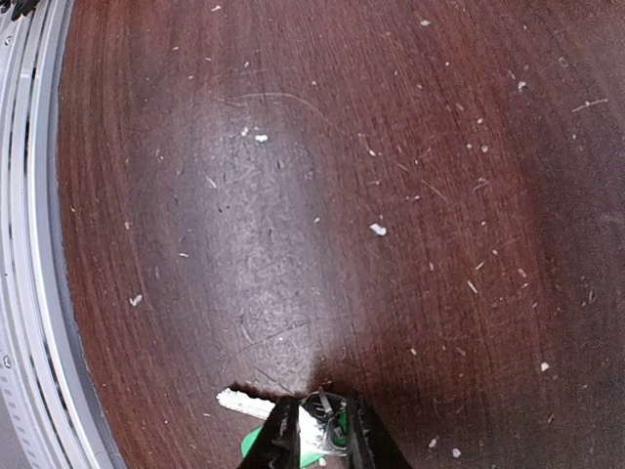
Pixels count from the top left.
How much distance separates the camera from the spot at (296, 176)? Answer in a sentence. Answer: In camera coordinates, the spot at (296, 176) has a depth of 107 mm.
Tell me how far into the scene the spot at (278, 96) sits, measured from the camera. Answer in a sentence. Answer: The z-distance from the camera to the spot at (278, 96) is 109 mm.
At what distance from the camera does the spot at (140, 199) appear? Answer in a sentence. Answer: In camera coordinates, the spot at (140, 199) has a depth of 124 mm.
Which object has the greater depth, the spot at (517, 36) or the spot at (185, 142)? Answer in a sentence. Answer: Between the spot at (517, 36) and the spot at (185, 142), the object deeper in the scene is the spot at (185, 142).
What depth does the camera see the spot at (49, 379) at? Answer in a sentence. Answer: The estimated depth of the spot at (49, 379) from the camera is 144 mm.
Camera-to-spot at (445, 73) range? Answer in a sentence. Answer: The range from the camera to the spot at (445, 73) is 95 mm.
